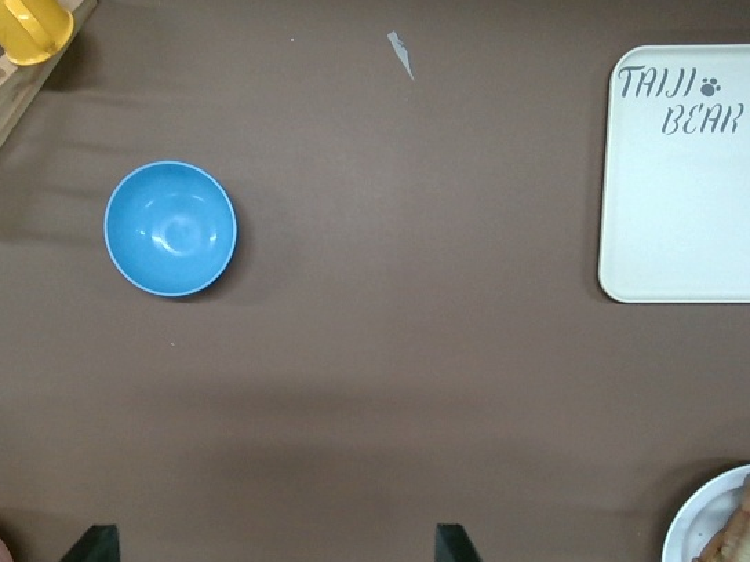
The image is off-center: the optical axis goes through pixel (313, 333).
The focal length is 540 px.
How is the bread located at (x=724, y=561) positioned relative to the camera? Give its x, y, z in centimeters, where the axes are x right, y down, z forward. (44.0, 24.4, 56.8)
